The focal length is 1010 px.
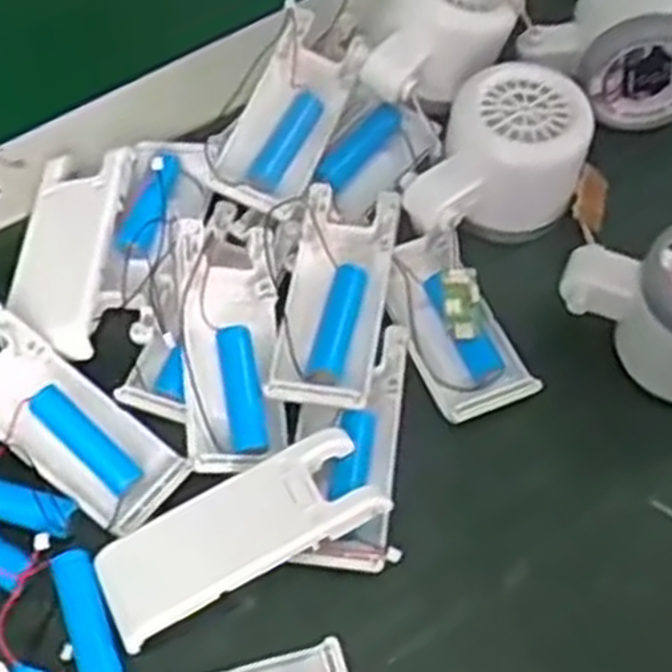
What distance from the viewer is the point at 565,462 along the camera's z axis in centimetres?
39.0

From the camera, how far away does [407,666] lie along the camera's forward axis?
0.345 metres

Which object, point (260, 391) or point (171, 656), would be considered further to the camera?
point (260, 391)

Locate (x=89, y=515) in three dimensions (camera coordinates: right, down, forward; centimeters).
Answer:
(-9.2, 6.7, 37.0)

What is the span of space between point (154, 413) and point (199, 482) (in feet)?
0.116

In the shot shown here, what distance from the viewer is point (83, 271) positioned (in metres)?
0.410

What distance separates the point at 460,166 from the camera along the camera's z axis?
417 mm

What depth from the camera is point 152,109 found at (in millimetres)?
474

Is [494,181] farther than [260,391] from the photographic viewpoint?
Yes

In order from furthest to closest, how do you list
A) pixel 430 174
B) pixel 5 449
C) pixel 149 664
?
1. pixel 430 174
2. pixel 5 449
3. pixel 149 664

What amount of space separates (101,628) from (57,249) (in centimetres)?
16.1

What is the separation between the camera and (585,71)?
468 mm

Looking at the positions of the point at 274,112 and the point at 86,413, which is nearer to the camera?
the point at 86,413

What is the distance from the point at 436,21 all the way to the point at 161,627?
0.277 meters

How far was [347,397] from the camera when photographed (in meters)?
0.381

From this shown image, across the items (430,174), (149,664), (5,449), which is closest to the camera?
(149,664)

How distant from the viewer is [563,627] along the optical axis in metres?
0.356

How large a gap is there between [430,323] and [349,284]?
0.040 meters

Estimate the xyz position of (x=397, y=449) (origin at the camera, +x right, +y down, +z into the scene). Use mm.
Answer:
(24, 44, 390)

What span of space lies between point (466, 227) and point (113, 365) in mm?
162

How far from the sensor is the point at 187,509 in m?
0.365

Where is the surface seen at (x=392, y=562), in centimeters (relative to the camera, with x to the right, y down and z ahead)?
(2.0, 8.2, 35.9)
